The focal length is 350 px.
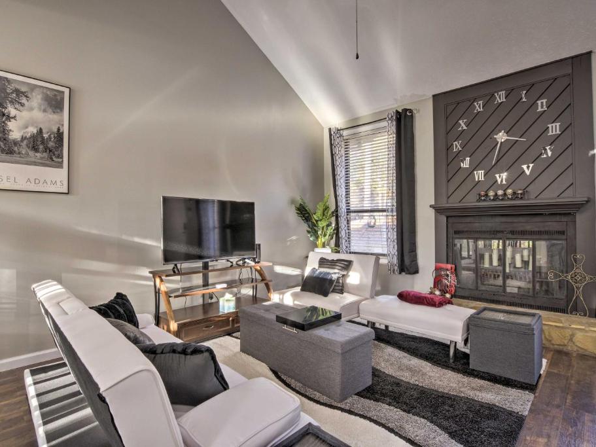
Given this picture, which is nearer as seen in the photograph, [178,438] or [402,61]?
[178,438]

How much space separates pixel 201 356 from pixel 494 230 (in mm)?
3789

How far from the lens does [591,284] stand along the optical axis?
3.38 m

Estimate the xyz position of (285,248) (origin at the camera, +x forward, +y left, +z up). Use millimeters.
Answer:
(5072, 185, -366)

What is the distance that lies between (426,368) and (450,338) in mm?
309

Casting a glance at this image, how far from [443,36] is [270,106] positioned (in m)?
2.30

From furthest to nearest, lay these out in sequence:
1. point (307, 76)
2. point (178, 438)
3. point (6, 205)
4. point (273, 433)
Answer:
point (307, 76), point (6, 205), point (273, 433), point (178, 438)

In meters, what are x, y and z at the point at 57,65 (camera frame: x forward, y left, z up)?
(3.00, 2.11, 1.39)

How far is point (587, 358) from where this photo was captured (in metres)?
2.96

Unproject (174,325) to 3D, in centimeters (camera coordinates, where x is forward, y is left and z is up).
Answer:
(316, 114, -94)

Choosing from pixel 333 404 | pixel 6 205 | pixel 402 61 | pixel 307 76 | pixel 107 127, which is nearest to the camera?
pixel 333 404

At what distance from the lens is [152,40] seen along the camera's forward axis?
362 centimetres

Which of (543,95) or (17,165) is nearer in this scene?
(17,165)

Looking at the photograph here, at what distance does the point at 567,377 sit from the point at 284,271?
130 inches

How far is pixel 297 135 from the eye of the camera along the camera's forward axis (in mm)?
5290

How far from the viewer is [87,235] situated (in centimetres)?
315

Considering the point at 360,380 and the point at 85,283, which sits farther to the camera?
the point at 85,283

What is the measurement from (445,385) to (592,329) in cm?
163

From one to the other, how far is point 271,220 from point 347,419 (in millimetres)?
3166

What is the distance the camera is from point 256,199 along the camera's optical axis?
4671 millimetres

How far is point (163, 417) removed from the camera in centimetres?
84

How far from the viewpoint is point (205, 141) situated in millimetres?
4111

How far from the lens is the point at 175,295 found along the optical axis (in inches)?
127
